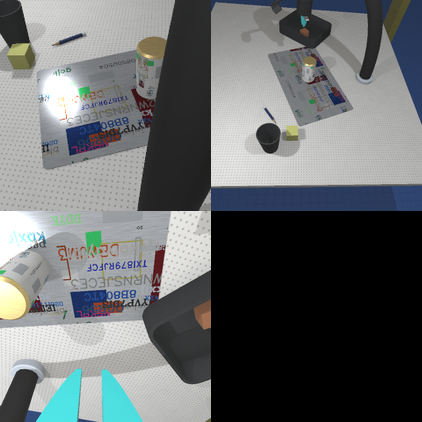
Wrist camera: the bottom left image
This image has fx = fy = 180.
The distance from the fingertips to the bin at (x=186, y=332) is 34.2 cm.
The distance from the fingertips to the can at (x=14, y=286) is 14.8 cm.
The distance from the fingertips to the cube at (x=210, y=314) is 29.5 cm.
